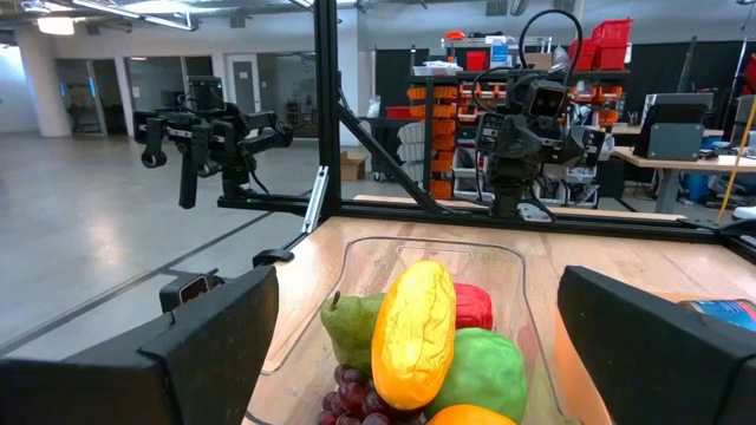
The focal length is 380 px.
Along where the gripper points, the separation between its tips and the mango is 9.4 cm.
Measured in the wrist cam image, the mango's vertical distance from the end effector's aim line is 9.1 cm down.
